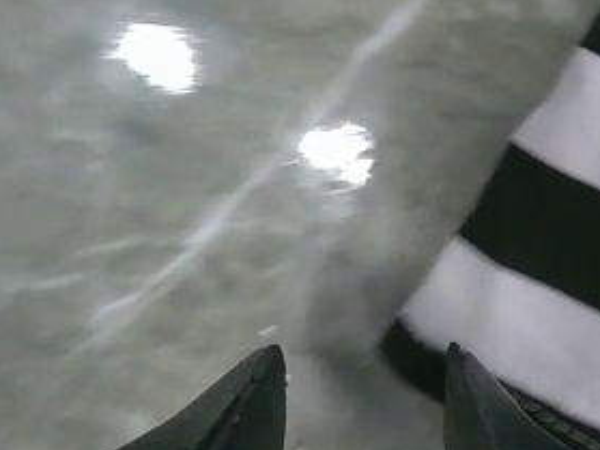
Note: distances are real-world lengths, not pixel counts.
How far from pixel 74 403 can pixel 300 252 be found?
0.207 feet

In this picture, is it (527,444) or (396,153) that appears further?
(396,153)

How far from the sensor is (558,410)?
155mm

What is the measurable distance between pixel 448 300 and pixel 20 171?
8.7cm

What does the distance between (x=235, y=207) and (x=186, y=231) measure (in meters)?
0.012

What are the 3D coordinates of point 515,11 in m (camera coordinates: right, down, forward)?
(0.036, -0.035, 0.139)

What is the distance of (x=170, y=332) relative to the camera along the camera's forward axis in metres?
0.173

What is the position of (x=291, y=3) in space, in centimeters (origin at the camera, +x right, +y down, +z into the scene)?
(-0.1, -3.8, 14.9)

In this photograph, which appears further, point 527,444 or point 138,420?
point 138,420

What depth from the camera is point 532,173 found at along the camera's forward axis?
145 millimetres

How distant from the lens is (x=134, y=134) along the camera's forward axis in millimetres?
164

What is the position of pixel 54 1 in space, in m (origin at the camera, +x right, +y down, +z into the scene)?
(-0.044, -0.040, 0.161)

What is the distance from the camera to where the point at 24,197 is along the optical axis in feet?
0.570

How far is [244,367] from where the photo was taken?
0.136m

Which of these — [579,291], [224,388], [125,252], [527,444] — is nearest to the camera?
[527,444]

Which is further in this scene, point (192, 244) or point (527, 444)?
point (192, 244)

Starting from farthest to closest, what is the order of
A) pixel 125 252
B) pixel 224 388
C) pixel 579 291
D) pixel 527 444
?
pixel 125 252 → pixel 579 291 → pixel 224 388 → pixel 527 444

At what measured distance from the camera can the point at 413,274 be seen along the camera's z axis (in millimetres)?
156

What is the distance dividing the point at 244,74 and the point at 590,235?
0.068m

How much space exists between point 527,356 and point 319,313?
0.040 metres

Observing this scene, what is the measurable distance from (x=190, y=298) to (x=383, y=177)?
0.047 metres

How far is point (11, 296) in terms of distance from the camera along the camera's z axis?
0.595ft

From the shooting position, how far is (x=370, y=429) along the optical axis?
0.167 m
